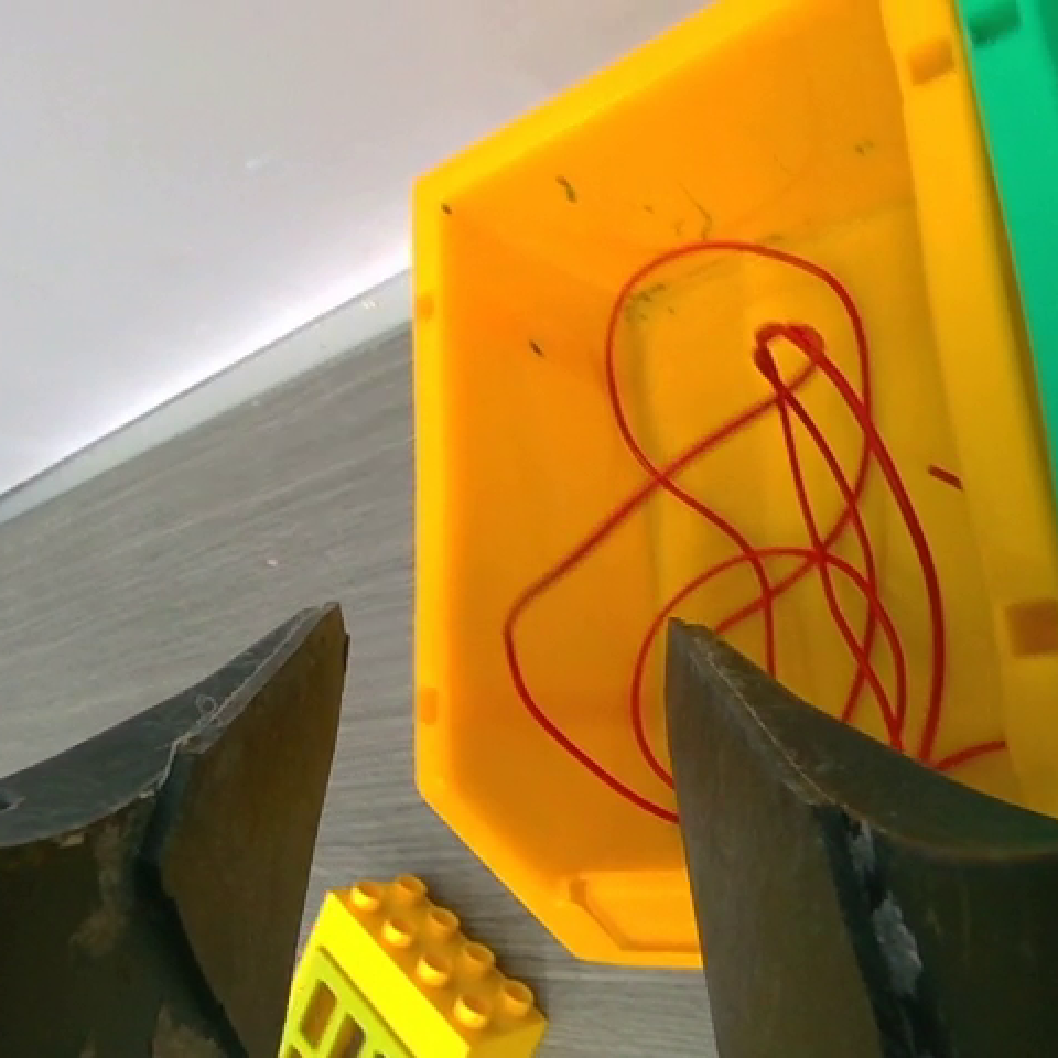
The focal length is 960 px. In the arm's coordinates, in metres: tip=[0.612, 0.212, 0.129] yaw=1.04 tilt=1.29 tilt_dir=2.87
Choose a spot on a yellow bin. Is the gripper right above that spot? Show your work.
Yellow bin: pixel (505, 375)
Where the gripper would land: (794, 702)
Error right in the image ~ -0.036 m
Error up in the image ~ 0.073 m
Image right, in the arm's axes = (cos(yaw), sin(yaw)) = (cos(1.04), sin(1.04)) = (0.506, 0.862)
Image up, in the arm's axes = (-sin(yaw), cos(yaw)) = (-0.862, 0.506)
Move = error right * image right + error up * image up = -0.036 * (0.506, 0.862) + 0.073 * (-0.862, 0.506) = (-0.081, 0.006) m
New position = tip + move = (0.612, 0.212) + (-0.081, 0.006) = (0.531, 0.218) m
Length of the move = sqrt((-0.081)**2 + 0.006**2) = 0.081 m
Lined up (within 0.02 m)? 0.081 >= 0.02, so no
